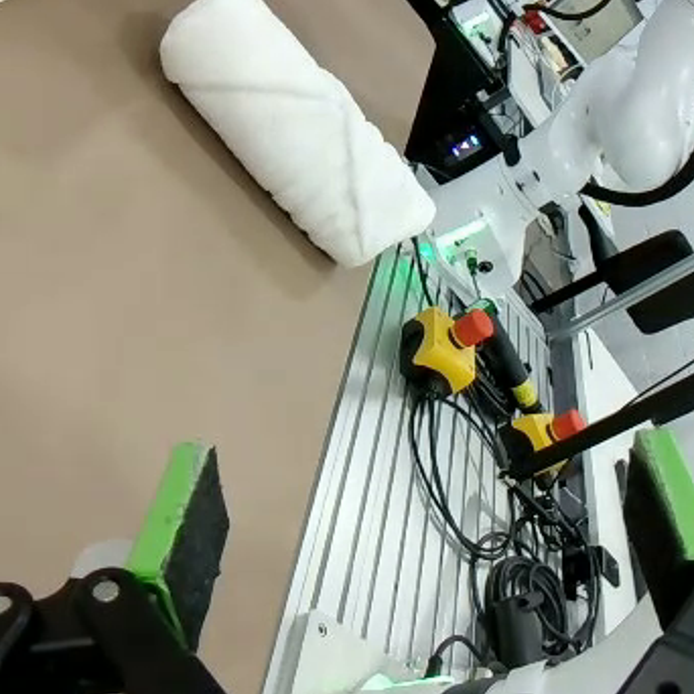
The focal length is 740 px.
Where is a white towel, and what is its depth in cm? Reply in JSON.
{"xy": [291, 122], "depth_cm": 46.0}
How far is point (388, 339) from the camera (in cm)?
83.8
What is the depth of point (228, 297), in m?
0.41
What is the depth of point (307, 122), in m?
0.46
